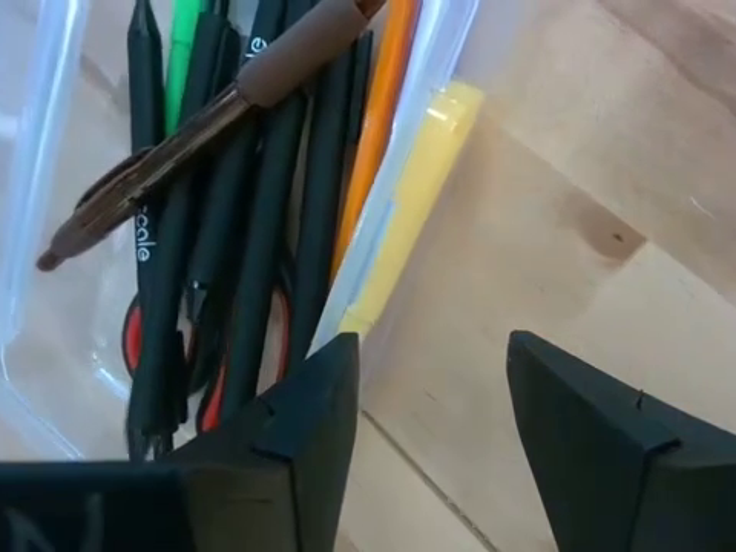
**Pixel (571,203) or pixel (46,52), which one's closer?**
pixel (571,203)

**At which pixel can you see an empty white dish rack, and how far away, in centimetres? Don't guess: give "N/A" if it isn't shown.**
N/A

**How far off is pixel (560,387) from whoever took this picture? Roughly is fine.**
8 cm

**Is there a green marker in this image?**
yes

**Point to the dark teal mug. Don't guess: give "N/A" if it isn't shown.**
N/A

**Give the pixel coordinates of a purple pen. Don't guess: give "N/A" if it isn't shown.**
N/A

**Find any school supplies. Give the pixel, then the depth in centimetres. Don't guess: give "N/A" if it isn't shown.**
(236,200), 15 cm

